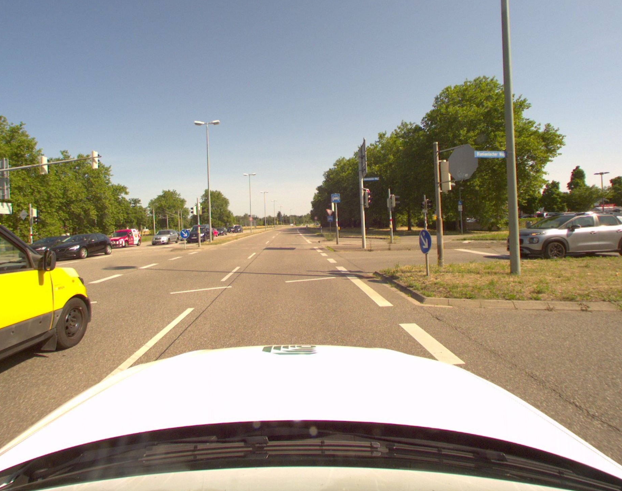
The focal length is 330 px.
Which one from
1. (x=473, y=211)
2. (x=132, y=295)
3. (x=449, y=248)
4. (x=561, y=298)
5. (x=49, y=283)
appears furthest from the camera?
(x=473, y=211)

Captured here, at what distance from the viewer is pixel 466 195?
123ft

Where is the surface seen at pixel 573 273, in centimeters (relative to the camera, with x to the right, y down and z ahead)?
(627, 62, 856)

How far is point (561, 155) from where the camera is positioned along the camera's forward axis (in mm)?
32110

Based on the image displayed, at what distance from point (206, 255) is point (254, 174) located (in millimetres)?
41273

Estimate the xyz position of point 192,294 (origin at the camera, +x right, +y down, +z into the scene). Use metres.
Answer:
(-2.67, 1.07, 7.20)

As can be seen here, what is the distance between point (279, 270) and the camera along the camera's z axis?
35.9ft

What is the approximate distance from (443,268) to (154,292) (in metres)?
7.32

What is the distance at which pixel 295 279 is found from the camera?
9.12 metres

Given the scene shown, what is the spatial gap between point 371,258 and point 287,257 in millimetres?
3870

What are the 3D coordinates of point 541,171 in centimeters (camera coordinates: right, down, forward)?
(2119, -687, 3205)

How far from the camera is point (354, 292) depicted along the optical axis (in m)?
7.25

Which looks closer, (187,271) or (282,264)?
(187,271)

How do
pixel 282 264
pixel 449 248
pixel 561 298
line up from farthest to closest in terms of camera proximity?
pixel 449 248, pixel 282 264, pixel 561 298

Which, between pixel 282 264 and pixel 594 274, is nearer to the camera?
pixel 594 274

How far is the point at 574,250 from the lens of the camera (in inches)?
482

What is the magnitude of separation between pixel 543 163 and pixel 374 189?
20757mm

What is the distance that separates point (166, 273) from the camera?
34.2 feet

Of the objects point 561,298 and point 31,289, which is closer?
point 31,289

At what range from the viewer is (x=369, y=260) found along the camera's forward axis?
1337cm

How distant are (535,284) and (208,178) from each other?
80.9 feet

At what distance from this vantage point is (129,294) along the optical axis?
721 centimetres

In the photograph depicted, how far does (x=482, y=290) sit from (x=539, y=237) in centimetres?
734
